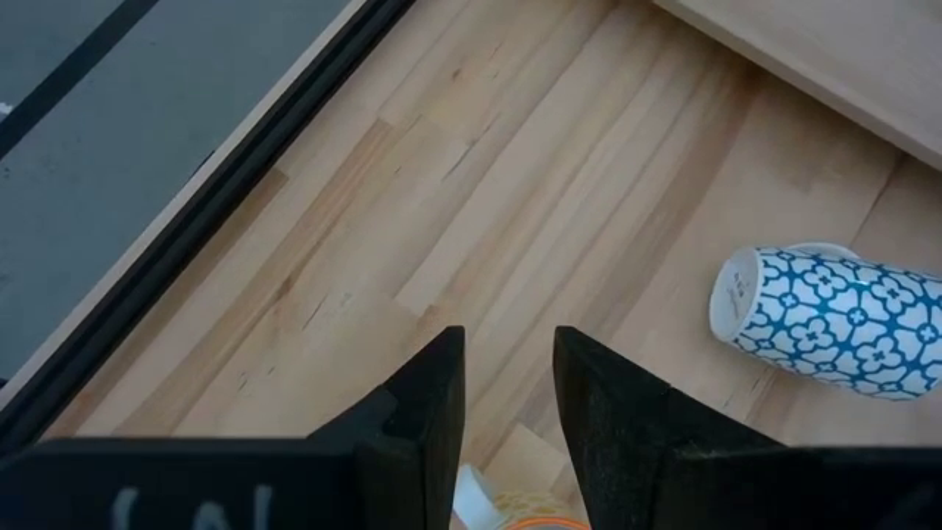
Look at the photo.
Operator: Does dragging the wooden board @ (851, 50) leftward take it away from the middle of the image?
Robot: no
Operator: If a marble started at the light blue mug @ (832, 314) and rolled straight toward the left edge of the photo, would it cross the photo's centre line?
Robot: yes
